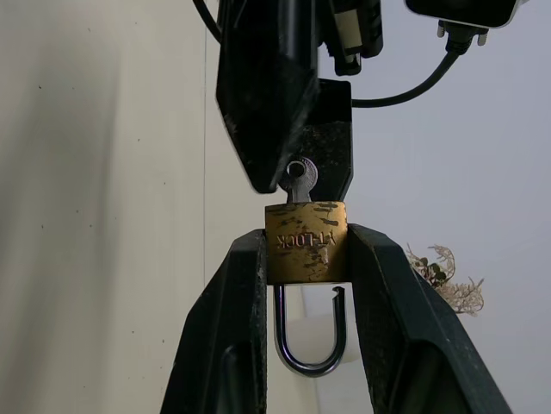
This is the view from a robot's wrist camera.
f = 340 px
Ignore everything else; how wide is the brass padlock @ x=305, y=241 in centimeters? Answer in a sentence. To fit around the brass padlock @ x=305, y=241, the fingers should spread 2.2cm.
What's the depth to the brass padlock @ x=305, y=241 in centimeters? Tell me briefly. The depth at the brass padlock @ x=305, y=241 is 9.4cm.
